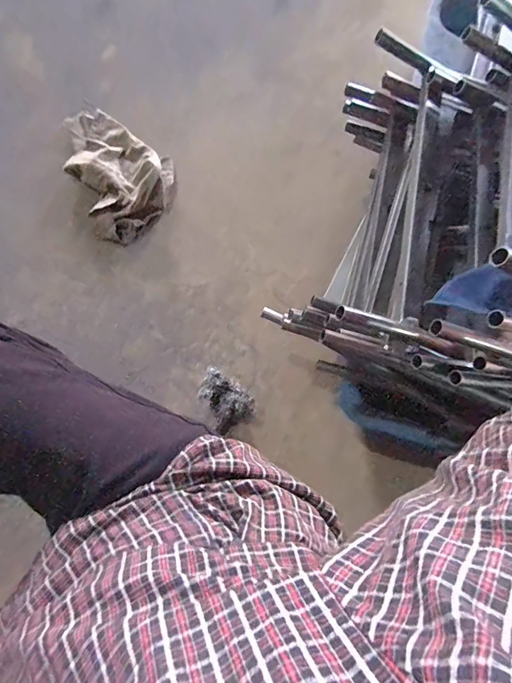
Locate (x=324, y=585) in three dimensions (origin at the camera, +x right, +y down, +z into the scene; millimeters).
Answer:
(34, 123, 207)

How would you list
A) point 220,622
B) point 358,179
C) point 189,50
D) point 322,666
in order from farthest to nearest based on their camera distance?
point 189,50
point 358,179
point 220,622
point 322,666

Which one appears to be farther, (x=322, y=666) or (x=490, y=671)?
(x=322, y=666)

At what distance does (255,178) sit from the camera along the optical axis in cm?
102.7

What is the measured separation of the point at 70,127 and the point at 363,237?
2.508 feet

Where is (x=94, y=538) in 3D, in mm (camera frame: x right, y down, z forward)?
(-148, 179, 361)

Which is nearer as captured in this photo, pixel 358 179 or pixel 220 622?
pixel 220 622

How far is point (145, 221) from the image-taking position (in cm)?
95.6

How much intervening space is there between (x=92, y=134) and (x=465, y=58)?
2.848 ft

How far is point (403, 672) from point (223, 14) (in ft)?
4.665

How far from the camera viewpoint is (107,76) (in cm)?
102.8

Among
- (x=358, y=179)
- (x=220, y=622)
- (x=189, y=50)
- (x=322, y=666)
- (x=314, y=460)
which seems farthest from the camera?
(x=189, y=50)

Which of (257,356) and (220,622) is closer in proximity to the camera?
(220,622)

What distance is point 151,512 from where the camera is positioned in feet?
1.223

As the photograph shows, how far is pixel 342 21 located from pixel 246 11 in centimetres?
26.1

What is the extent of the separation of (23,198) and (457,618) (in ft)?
3.772

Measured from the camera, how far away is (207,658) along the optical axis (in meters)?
0.179

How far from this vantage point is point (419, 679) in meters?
0.143

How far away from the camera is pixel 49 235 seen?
3.158ft

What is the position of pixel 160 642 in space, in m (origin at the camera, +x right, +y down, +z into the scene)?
(-0.046, 0.143, 0.189)

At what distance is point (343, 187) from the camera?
3.204 ft

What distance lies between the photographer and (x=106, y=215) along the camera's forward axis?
0.940m

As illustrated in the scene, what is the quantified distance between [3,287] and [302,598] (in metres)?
0.987
